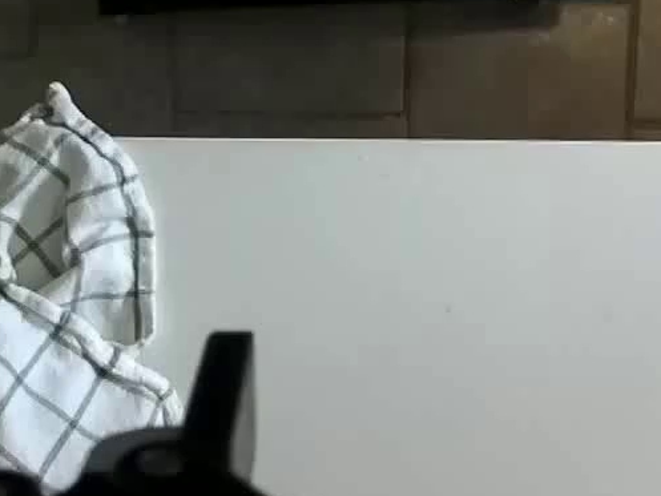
The depth of the white dish towel at (36, 343) is fifty-two centimetres.
The depth of point (138, 254) is fifty-five centimetres.
The depth of point (156, 193) is fifty-six centimetres.
The depth of point (262, 53) is one hundred forty-one centimetres.
The depth of point (490, 240) is fifty-eight centimetres.
The depth of point (365, 238) is fifty-eight centimetres.
The camera sees point (192, 447) at a depth of twelve centimetres.
The camera sees point (295, 371) at a depth of fifty-eight centimetres.
